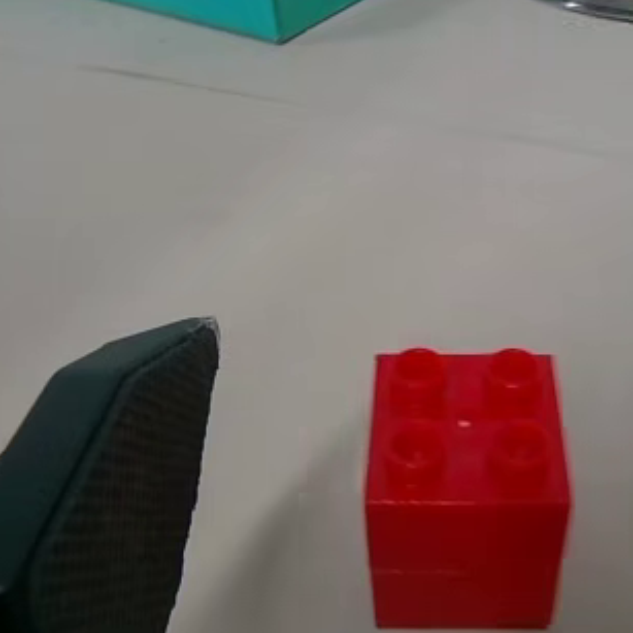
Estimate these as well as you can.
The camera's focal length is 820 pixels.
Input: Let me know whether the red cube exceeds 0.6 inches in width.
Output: Yep
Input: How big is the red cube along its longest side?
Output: 1.7 inches
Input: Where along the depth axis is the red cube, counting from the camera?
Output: 4.4 inches
